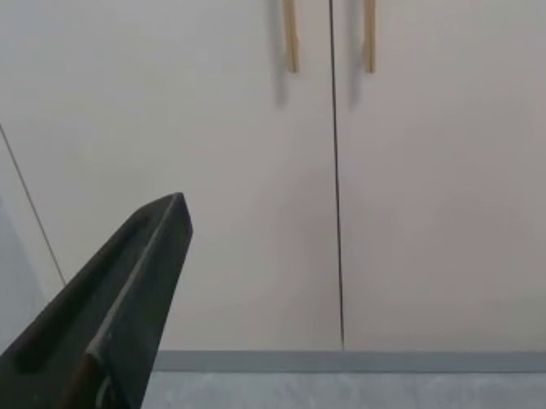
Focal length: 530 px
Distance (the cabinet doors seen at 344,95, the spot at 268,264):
0.254 m
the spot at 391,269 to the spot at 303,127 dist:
0.231 m
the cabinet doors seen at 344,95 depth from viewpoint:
0.568 m
